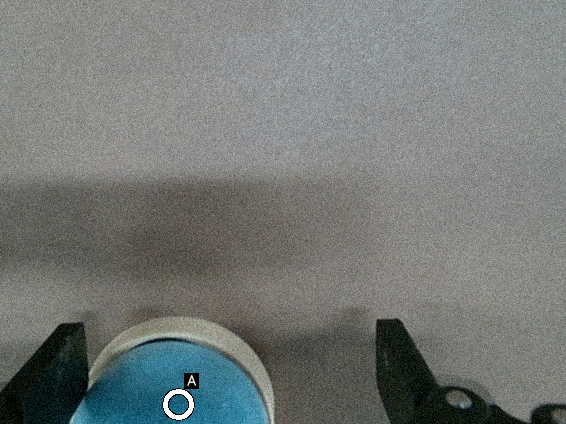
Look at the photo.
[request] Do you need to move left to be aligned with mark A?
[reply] yes
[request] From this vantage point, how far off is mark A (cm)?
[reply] approximately 13.2 cm
